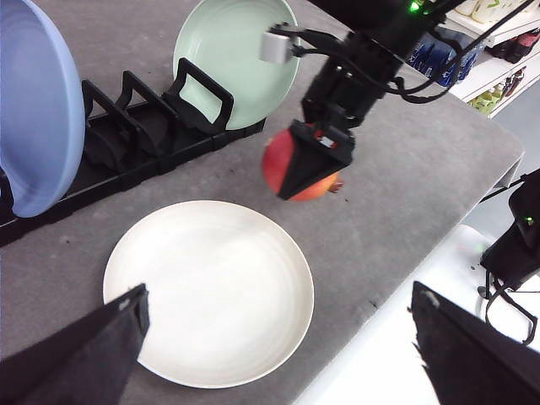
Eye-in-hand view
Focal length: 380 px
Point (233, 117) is 0.040 m above the table.
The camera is 0.360 m above the table.
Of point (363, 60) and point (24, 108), point (363, 60) is higher.
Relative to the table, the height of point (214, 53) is 0.075 m.
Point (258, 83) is 0.079 m above the table.
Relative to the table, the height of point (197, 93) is 0.036 m.
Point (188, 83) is 0.045 m above the table.
